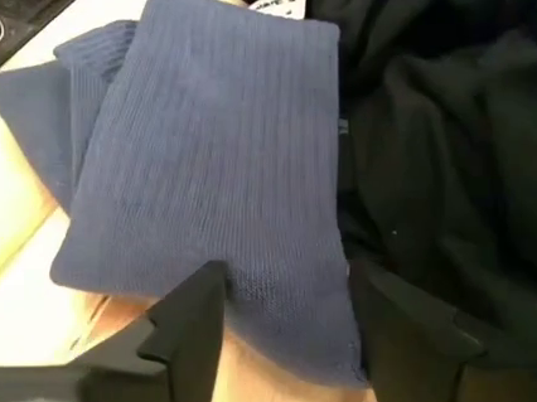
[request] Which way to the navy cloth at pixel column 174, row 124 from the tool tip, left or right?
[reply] left
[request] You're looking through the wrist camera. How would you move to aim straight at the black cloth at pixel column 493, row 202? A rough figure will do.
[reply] right 5 cm, up 2 cm
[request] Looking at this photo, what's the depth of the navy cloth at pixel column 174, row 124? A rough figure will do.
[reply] 13 cm
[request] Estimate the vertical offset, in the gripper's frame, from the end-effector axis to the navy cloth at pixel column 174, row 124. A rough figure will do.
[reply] up 3 cm
